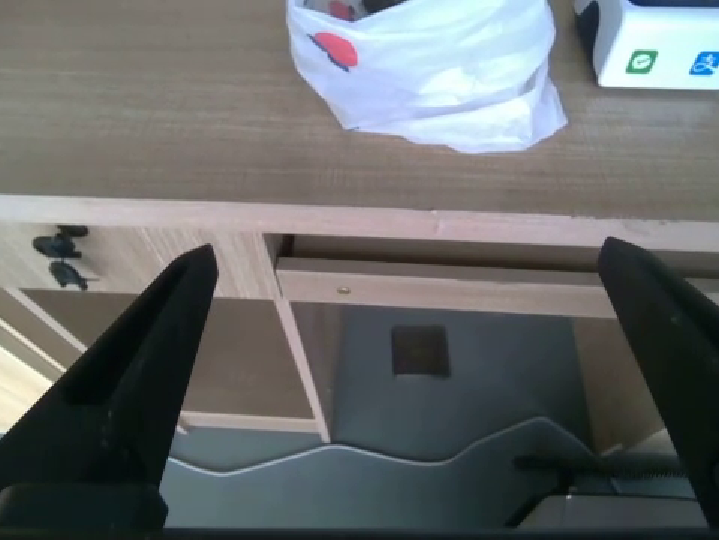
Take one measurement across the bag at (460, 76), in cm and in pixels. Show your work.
Physical size ≈ 13.9 cm
Opposite edges: (301, 76), (547, 76)
Size in the image = 547 − 301 = 246 px
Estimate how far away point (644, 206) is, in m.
0.28
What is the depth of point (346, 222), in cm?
29.8
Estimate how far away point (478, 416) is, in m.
0.83
